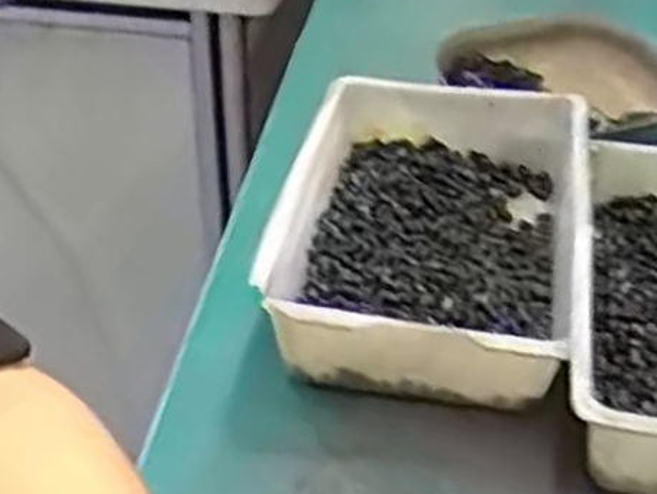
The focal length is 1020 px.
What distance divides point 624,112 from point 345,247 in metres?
0.246

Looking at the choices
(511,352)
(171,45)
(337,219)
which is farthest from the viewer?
(171,45)

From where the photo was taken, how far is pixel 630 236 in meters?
0.481

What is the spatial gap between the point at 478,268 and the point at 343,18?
499 mm

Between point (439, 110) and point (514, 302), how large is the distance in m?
0.137

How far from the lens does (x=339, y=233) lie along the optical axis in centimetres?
49.4

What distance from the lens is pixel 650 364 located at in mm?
419

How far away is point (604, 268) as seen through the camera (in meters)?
0.460

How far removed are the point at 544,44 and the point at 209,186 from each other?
343mm

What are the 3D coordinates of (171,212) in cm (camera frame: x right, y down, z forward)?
(-13.2, -2.9, 88.7)

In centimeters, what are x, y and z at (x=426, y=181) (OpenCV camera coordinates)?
(5.2, -3.4, 54.0)

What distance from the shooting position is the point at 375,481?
1.343 feet

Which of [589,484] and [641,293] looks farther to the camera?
[641,293]

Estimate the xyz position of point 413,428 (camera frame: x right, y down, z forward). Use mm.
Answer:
(36, 76, 432)

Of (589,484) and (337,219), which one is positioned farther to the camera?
(337,219)

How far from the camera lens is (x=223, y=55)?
2.783ft

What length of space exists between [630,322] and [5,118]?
22.48 inches

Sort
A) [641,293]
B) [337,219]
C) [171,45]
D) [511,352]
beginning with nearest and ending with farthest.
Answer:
[511,352] < [641,293] < [337,219] < [171,45]

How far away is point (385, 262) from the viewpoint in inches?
18.84

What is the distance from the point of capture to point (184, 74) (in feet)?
2.811

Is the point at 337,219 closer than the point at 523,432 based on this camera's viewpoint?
No

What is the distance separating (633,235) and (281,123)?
53.5 cm

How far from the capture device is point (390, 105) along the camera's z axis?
0.561 m
